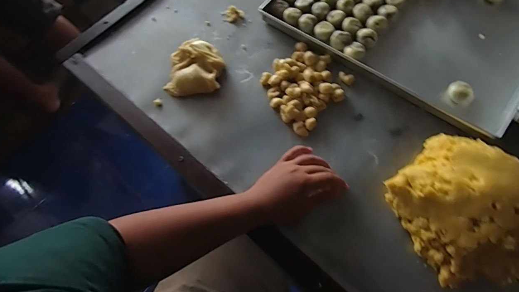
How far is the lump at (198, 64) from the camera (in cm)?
65.2
